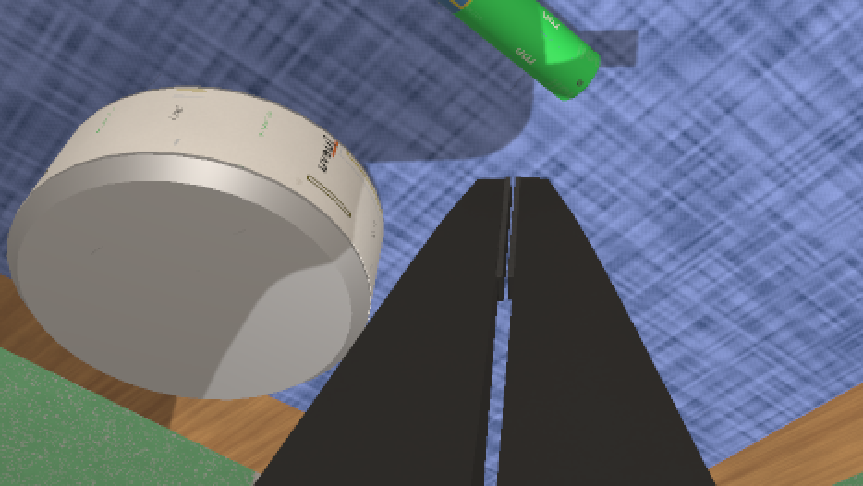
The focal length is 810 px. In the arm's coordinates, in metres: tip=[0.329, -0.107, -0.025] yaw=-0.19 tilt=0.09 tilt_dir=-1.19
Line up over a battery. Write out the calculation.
Battery: at (498, 10)
Spot straight below the gripper: (512, 74)
Gap right in the image ≈ -0.003 m
Gap up in the image ≈ 0.025 m
Image right, in the arm's axes = (cos(yaw), sin(yaw)) = (cos(-0.19), sin(-0.19)) = (0.982, -0.189)
Image up, in the arm's axes = (-sin(yaw), cos(yaw)) = (0.189, 0.982)
Move = gap right × image right + gap up × image up = -0.003 × (0.982, -0.189) + 0.025 × (0.189, 0.982) = (0.002, 0.025) m
Goal = tip + move = (0.329, -0.107) + (0.002, 0.025) = (0.331, -0.082) m
Distance to move = √(0.002² + 0.025²) = 0.025 m
Lined up before the move (within 0.02 m)? 0.025 ≥ 0.02, so no
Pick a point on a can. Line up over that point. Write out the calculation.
Can: at (200, 244)
Spot straight below the gripper: (512, 74)
Gap right in the image ≈ -0.073 m
Gap up in the image ≈ -0.020 m
Image right, in the arm's axes = (cos(yaw), sin(yaw)) = (cos(-0.19), sin(-0.19)) = (0.982, -0.189)
Image up, in the arm's axes = (-sin(yaw), cos(yaw)) = (0.189, 0.982)
Move = gap right × image right + gap up × image up = -0.073 × (0.982, -0.189) + (-0.020) × (0.189, 0.982) = (-0.075, -0.006) m
Goal = tip + move = (0.329, -0.107) + (-0.075, -0.006) = (0.254, -0.113) m
Distance to move = √((-0.075)² + (-0.006)²) = 0.075 m
Lined up before the move (within 0.02 m)? 0.075 ≥ 0.02, so no
